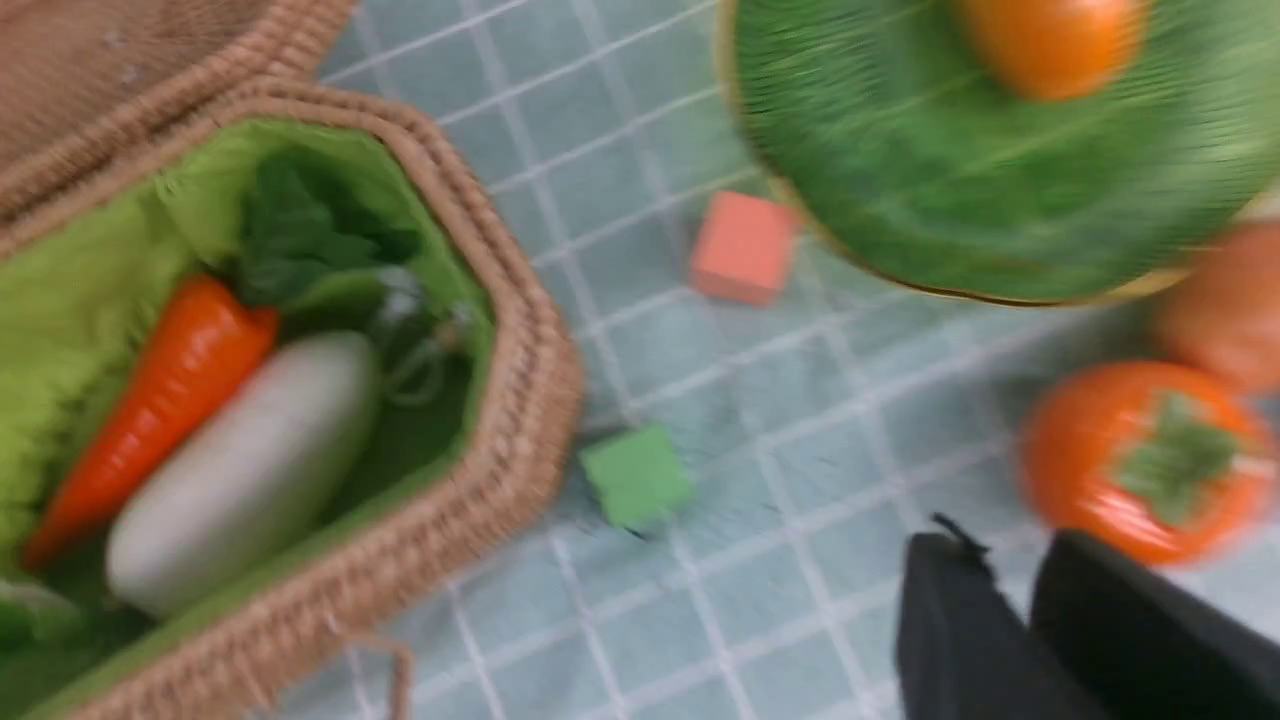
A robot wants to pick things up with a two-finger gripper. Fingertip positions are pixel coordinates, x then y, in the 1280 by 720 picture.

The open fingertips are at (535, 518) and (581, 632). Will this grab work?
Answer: No

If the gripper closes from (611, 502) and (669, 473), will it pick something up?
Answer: No

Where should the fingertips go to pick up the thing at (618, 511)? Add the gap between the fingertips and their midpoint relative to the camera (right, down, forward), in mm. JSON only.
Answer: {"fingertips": [[575, 507], [695, 450]], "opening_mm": 59, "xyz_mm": [-4, 48, 406]}

